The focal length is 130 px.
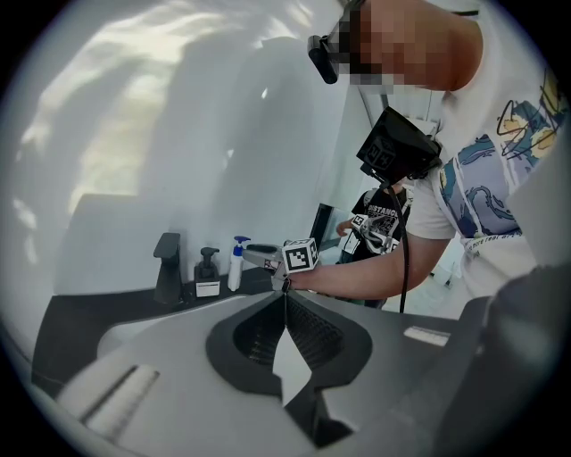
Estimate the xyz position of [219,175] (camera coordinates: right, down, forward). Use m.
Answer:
(-0.188, -0.147, 0.341)

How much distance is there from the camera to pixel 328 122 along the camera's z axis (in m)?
0.592

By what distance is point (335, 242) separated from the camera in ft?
6.465

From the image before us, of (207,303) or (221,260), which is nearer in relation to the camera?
(207,303)

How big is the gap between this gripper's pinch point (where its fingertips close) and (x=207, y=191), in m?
0.352

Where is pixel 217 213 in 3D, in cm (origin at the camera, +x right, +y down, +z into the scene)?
(-20.6, -4.2, 37.7)

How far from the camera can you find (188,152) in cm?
26.2

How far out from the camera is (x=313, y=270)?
332 mm

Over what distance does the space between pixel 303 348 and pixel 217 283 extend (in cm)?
34.6

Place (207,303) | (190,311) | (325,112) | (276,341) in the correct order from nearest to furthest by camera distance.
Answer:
(276,341)
(190,311)
(207,303)
(325,112)

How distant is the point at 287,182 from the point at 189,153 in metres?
0.368

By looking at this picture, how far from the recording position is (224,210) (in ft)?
1.280

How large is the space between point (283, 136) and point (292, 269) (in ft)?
1.496

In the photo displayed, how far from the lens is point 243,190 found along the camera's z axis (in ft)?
1.353

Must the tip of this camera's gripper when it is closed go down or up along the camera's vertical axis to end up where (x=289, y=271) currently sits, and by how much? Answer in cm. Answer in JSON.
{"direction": "down", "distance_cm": 5.5}

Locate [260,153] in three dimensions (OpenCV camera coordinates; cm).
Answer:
(-8.3, -24.4, 40.8)

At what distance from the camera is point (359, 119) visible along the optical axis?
1.288 m

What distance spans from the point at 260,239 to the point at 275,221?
9.6 centimetres

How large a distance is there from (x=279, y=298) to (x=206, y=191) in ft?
1.160

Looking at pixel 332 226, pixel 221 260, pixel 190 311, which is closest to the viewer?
pixel 190 311

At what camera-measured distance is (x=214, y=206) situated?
0.364 m

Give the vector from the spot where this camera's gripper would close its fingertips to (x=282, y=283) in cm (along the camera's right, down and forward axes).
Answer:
(-1.8, 9.5, 23.3)

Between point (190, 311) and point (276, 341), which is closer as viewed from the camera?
point (276, 341)

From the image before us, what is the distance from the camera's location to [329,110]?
22.14 inches

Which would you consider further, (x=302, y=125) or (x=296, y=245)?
(x=302, y=125)

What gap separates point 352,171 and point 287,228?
4.854 ft

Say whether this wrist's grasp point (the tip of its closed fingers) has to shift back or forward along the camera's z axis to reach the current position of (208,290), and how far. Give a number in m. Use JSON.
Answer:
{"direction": "forward", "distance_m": 0.223}
